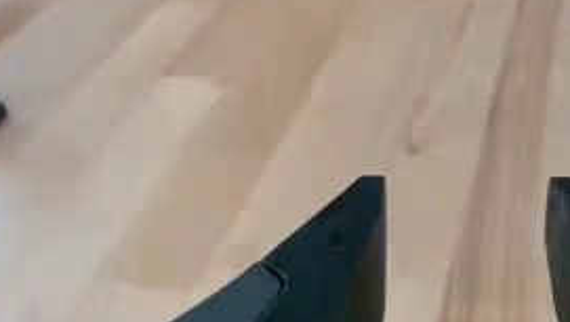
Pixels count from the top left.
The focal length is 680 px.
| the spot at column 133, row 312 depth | 0.273 m |
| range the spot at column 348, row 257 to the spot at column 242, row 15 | 0.366 m |
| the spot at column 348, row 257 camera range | 0.077 m |
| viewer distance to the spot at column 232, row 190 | 0.310 m |
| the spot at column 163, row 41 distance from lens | 0.428 m |
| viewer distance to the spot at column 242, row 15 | 0.427 m |
